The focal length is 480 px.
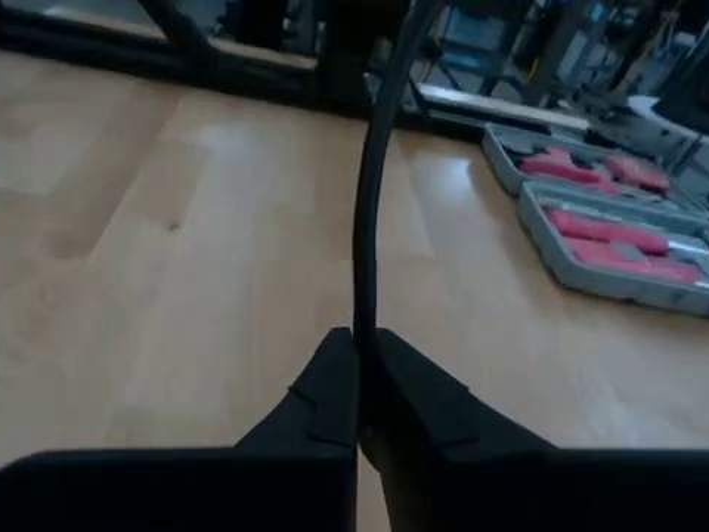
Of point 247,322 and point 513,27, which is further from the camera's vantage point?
point 513,27

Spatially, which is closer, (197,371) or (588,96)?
(197,371)

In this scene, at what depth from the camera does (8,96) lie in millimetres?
365

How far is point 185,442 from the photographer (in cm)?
18.8

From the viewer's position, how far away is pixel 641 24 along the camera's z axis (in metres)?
3.659

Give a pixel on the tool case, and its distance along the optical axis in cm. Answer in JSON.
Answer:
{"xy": [624, 235], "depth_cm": 39.8}

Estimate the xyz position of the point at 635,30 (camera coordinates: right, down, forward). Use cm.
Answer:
(207.0, -174.3, 369.5)

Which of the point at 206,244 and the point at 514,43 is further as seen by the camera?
the point at 514,43

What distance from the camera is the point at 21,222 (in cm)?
26.0

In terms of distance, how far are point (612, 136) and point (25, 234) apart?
62.5cm

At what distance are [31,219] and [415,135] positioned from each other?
37.1 centimetres

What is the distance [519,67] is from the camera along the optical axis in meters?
2.898

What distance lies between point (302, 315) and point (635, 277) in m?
0.238

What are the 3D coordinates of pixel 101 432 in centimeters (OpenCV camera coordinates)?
(-10.0, 6.6, 18.1)

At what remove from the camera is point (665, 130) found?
1479 mm

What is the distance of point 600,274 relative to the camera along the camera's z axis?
338mm

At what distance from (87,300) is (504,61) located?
120.16 inches

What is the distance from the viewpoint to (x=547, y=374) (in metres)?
0.277
